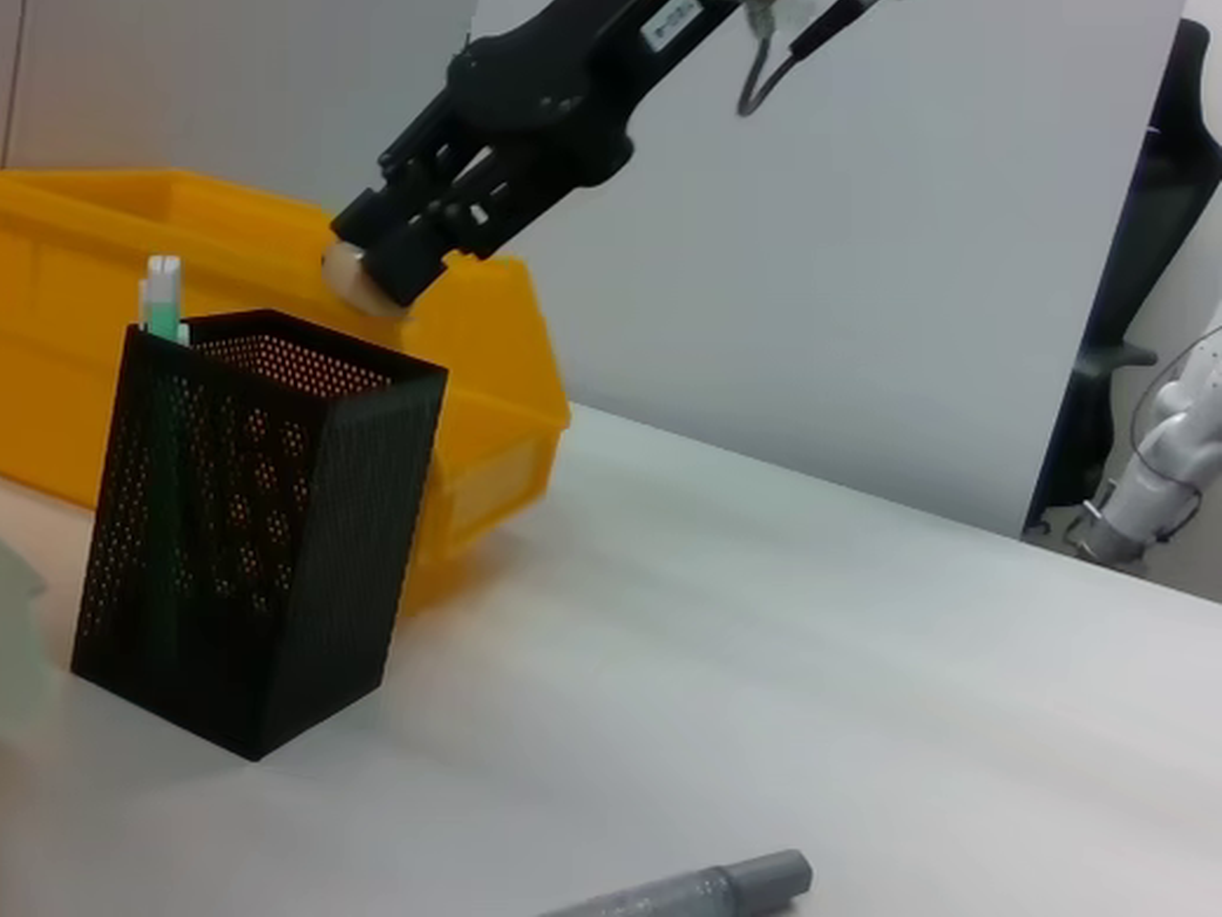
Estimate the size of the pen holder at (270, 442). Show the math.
Actual span ≈ 13.5 cm
Edge pixels: (212, 739), (293, 320)
Apparent span = √((293 − 212)² + (739 − 320)²) = 427 px
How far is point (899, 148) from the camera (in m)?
0.84
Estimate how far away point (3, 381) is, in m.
0.57
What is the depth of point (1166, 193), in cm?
242.3
